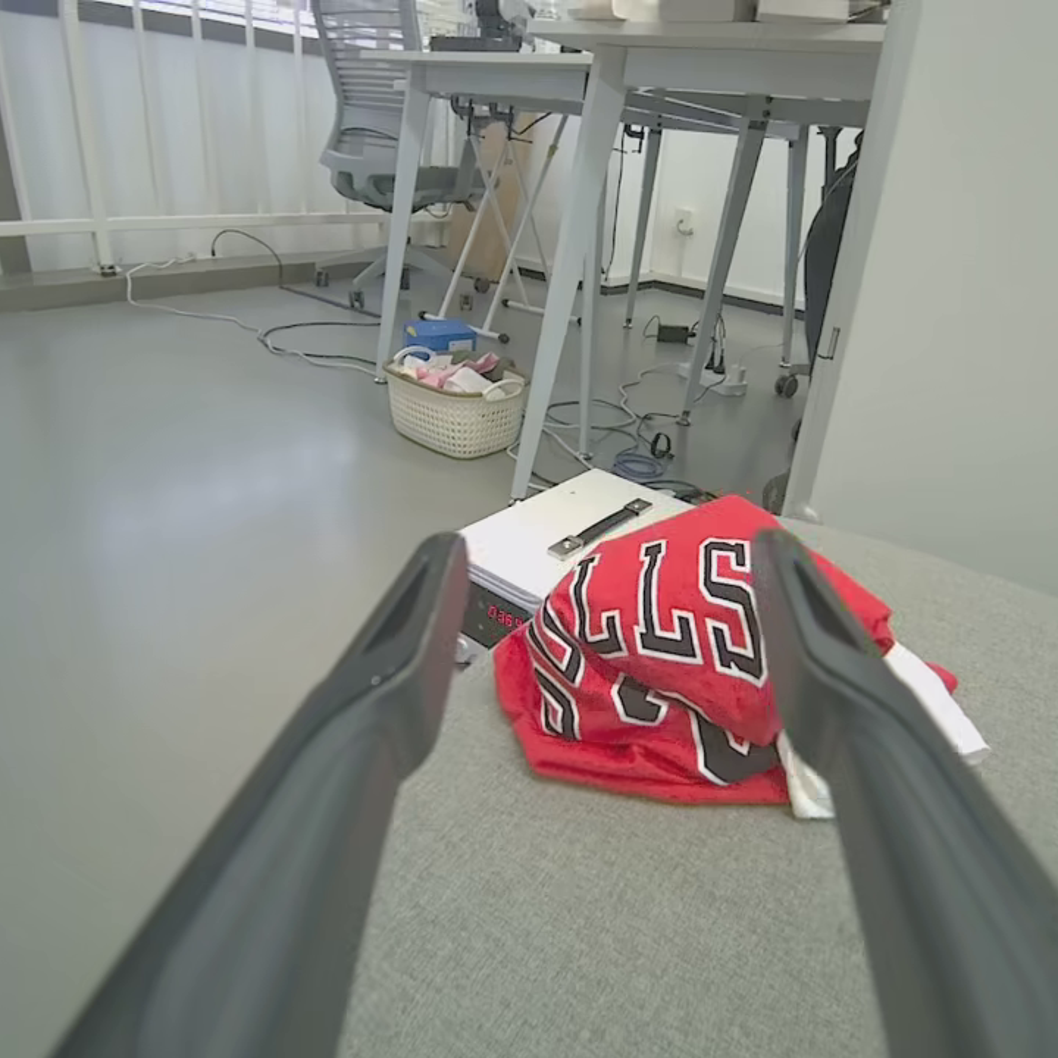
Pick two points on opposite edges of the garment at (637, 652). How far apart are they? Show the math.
Real size ≈ 11.3 cm
Edge pixels: (632, 533), (644, 793)
Size in the image = √((644 − 632)² + (793 − 533)²) = 260 px
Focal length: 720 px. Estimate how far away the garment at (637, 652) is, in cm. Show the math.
Depth = focal length × real size / size in the image = 720 × 11.3 / 260 = 31.3 cm
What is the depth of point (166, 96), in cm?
230.1
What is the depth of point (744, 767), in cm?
29.7
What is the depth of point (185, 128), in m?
2.391
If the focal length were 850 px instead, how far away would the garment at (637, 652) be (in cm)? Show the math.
Depth = focal length × real size / size in the image = 850 × 11.3 / 260 = 36.9 cm
